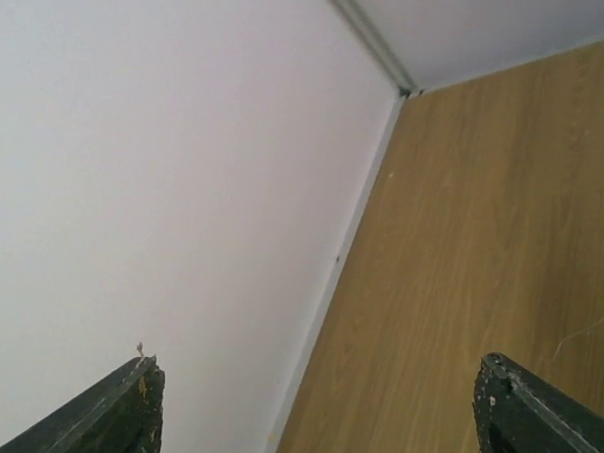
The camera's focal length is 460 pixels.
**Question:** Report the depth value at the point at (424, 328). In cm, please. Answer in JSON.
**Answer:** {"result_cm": 53.5}

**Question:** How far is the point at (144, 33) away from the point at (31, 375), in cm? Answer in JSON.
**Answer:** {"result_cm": 37.9}

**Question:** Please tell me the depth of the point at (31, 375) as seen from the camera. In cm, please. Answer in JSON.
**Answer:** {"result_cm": 43.1}

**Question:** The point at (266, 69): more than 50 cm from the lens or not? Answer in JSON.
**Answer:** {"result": true}

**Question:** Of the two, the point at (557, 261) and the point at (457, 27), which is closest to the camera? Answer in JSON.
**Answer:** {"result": "point at (557, 261)"}

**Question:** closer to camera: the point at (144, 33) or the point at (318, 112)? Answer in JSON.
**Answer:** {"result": "point at (144, 33)"}

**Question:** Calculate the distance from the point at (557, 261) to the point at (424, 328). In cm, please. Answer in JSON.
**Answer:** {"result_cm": 16.2}

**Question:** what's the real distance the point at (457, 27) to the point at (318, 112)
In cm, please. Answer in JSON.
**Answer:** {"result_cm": 26.9}

